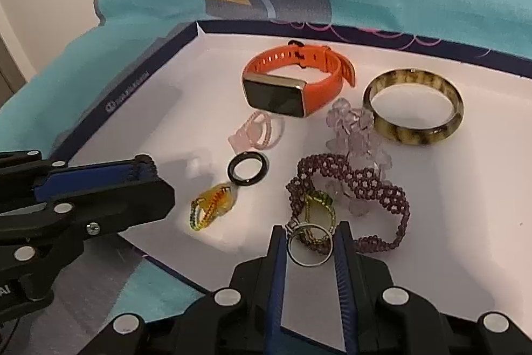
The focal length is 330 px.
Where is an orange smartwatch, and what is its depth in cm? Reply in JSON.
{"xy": [271, 93], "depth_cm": 19.5}
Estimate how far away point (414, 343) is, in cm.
6.1
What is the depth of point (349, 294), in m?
0.084
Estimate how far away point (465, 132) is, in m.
0.175
